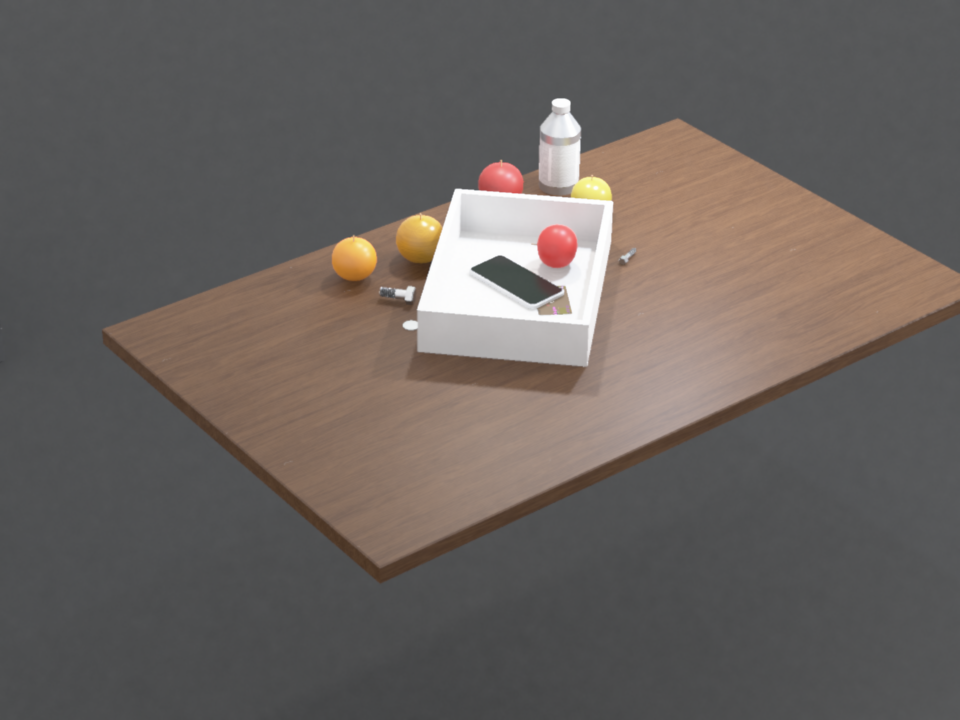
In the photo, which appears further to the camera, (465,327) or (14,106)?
(14,106)

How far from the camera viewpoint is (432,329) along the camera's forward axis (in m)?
3.43

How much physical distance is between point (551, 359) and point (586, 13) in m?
3.25

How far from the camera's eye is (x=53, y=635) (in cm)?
419.1

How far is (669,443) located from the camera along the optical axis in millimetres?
3288

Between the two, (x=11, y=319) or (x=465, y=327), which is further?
(x=11, y=319)

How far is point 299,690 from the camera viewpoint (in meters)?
4.07

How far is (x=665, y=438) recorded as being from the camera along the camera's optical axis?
3.28 metres

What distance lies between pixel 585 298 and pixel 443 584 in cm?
94.4

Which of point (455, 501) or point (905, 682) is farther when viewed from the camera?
point (905, 682)

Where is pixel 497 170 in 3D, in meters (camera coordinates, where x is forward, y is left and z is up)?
(3.796, -0.029, 0.318)

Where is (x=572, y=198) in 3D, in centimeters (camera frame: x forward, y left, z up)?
(378.8, -15.5, 27.1)

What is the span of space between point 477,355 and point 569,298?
22.1 centimetres

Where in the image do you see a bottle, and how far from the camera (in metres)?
(559, 150), 3.819 metres

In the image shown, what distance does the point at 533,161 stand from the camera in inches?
226.65

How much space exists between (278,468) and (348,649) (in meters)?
1.04

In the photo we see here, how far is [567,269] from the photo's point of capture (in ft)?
11.99

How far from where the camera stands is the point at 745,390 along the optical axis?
3.37 m
